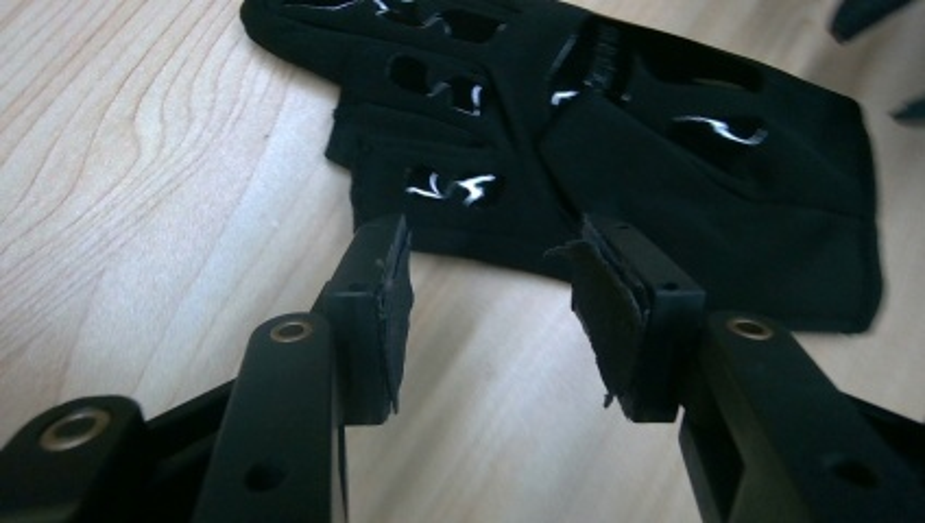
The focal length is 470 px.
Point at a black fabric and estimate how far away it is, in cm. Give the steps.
Pixel: (531, 114)
Opposite edges: (340, 94), (874, 207)
Size in the image = √((874 − 340)² + (207 − 94)²) = 546 px
True size ≈ 18.9 cm
Depth = focal length × true size ÷ size in the image = 470 × 18.9 ÷ 546 = 16.3 cm
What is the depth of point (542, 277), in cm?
15.4
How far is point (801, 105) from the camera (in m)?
0.17
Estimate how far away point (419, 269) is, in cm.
14.7
